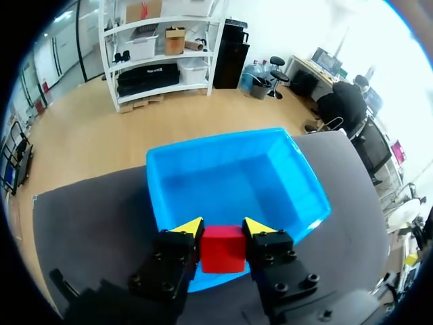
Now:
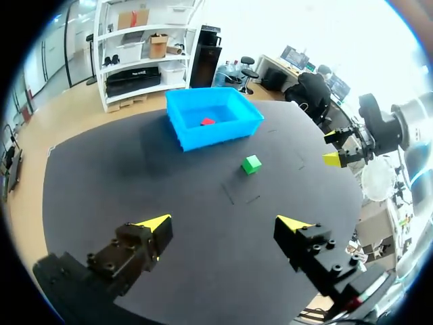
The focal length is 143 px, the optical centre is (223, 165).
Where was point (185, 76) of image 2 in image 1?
[208, 75]
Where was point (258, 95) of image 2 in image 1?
[287, 101]
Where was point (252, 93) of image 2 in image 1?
[281, 98]
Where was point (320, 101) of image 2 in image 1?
[356, 116]
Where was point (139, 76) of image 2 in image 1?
[155, 73]
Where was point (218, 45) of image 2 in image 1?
[245, 42]
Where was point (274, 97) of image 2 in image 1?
[304, 104]
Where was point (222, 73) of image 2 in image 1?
[249, 74]
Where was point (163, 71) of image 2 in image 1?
[182, 69]
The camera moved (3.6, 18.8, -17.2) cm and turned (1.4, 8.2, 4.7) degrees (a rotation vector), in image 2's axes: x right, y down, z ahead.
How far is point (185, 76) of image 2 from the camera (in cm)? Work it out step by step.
Match in image 1: (208, 75)
Lens distortion: too large to triangulate
Depth by eye ≈ 154.7 cm
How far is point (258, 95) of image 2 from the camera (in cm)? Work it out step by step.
Match in image 1: (287, 101)
Lens distortion: too large to triangulate
Depth by eye ≈ 224.2 cm
